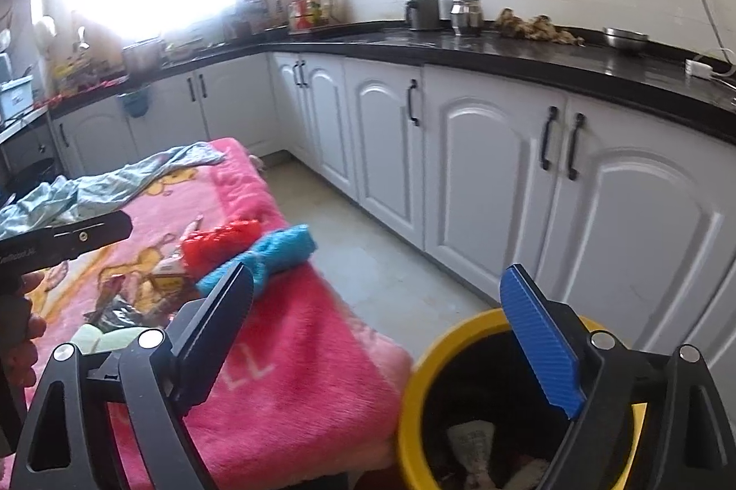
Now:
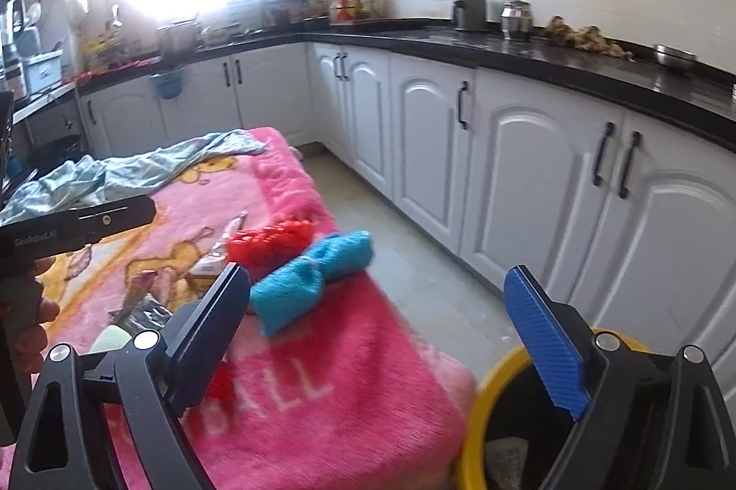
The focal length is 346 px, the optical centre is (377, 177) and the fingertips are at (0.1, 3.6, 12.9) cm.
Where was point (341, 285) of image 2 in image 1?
[284, 276]
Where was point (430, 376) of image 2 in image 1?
[363, 354]
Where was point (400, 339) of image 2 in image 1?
[336, 322]
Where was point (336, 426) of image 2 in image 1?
[276, 402]
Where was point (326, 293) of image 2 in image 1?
[270, 283]
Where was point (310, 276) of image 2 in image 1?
[254, 268]
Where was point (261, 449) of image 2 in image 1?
[213, 425]
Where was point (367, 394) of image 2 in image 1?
[304, 372]
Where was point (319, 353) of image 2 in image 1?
[263, 337]
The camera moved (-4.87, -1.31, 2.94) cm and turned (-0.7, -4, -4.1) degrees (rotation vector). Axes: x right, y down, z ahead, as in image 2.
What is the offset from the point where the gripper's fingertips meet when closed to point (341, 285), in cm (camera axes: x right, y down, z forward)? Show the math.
Same point in image 1: (284, 276)
Lens distortion: too large to triangulate
Depth: about 35.9 cm
Right of the camera: about -3.9 cm
Down from the camera: about 11.7 cm
Offset = (right, down, depth) - fingertips = (-3.9, 11.7, 35.9) - (0.1, 3.6, 12.9) = (-4.0, 8.1, 23.0) cm
Between the fingers? no
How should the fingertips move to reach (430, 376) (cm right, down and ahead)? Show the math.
Same point in image 1: (363, 354)
Lens distortion: too large to triangulate
Depth: about 25.0 cm
Right of the camera: about 4.4 cm
Down from the camera: about 16.5 cm
Offset = (right, down, depth) - fingertips = (4.4, 16.5, 25.0) - (0.1, 3.6, 12.9) = (4.3, 12.9, 12.1) cm
Between the fingers? no
